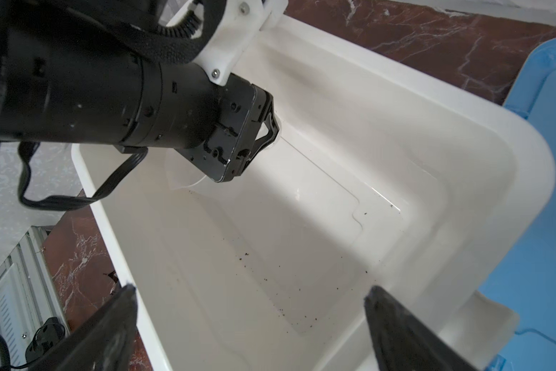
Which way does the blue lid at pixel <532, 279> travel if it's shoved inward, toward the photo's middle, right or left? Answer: left
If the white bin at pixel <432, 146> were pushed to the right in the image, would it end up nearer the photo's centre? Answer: no
